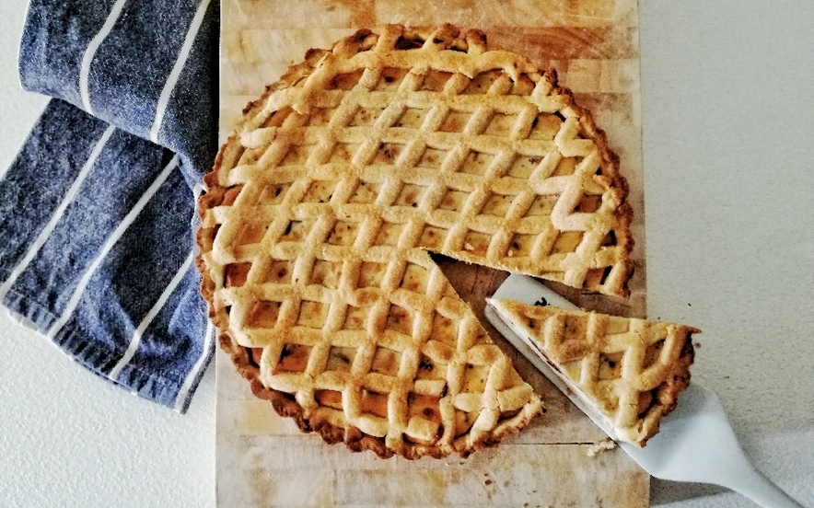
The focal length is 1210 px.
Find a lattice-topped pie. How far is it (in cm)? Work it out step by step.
Position in the image: (378, 227)
Edges: (275, 408), (529, 62)
Span in the image = √((529 - 275)² + (408 - 62)²) = 429 px
Real span ≈ 26.5 cm
Depth = focal length × real span / span in the image = 1210 × 26.5 / 429 = 74.7 cm
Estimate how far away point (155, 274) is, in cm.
81.4
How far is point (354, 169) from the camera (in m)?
0.75
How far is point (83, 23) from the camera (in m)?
0.79
